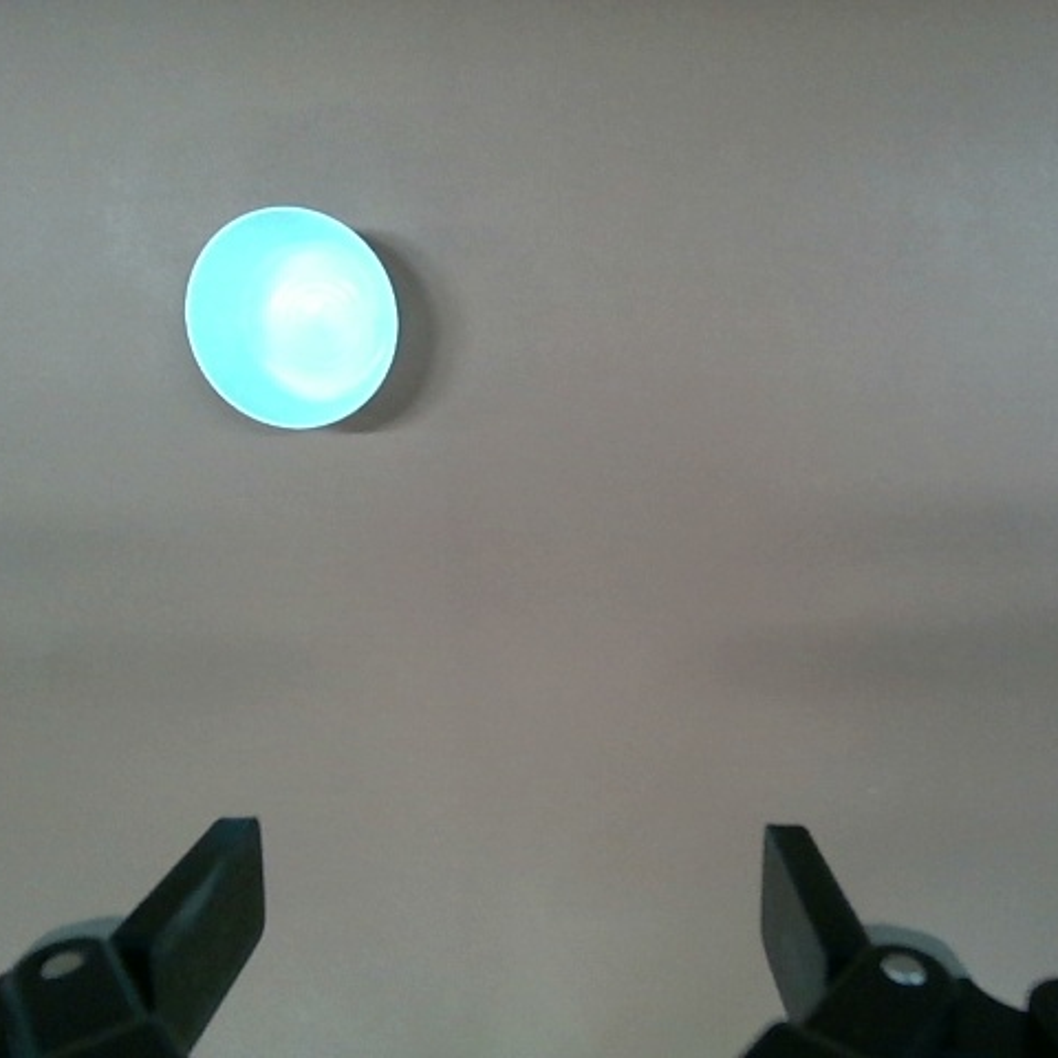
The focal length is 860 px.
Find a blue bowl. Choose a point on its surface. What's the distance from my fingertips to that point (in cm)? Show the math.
Where the fingertips would meet: at (520, 843), depth ≈ 16.4 cm
Blue bowl: at (289, 303), depth ≈ 50.9 cm
Forward = object depth − fingertip depth = 50.9 − 16.4 = 34.5 cm
Right of the fingertips ≈ -16.1 cm
Down from the fingertips ≈ -19.7 cm
Distance = √(forward² + right² + down²) = √(34.5² + (-16.1)² + (-19.7)²) = 42.9 cm
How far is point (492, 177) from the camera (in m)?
0.495
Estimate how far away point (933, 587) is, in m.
0.534
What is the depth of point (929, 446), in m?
0.516
